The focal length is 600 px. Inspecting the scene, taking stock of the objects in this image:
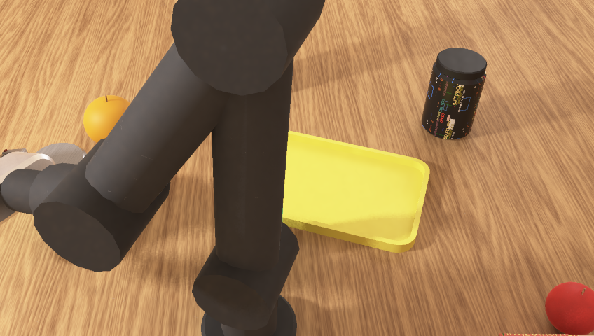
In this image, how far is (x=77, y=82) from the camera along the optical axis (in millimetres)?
1115

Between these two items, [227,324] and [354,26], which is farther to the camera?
[354,26]

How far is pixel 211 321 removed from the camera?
700 millimetres

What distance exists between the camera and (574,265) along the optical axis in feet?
2.717

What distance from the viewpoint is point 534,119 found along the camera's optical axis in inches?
42.53

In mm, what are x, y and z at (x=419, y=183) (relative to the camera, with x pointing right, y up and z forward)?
(189, -24, 937)

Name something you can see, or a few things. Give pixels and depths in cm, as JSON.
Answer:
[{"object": "tray", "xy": [353, 192], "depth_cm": 91.6}, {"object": "jar", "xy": [454, 93], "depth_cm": 96.0}]

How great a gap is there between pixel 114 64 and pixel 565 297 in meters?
0.881

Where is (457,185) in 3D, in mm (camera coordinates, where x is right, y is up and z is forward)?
(250, -27, 942)

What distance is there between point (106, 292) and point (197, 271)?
0.383 feet

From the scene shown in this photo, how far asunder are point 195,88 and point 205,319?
1.152 ft

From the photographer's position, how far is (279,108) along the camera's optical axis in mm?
467

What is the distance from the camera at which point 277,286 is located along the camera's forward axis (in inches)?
23.86

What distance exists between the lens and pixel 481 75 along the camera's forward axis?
953 mm

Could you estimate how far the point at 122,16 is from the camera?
1310mm

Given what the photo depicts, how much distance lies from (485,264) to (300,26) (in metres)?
0.534

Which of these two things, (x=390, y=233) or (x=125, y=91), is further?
(x=125, y=91)

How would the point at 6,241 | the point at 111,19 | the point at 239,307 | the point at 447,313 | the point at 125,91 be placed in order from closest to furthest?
the point at 239,307 < the point at 447,313 < the point at 6,241 < the point at 125,91 < the point at 111,19
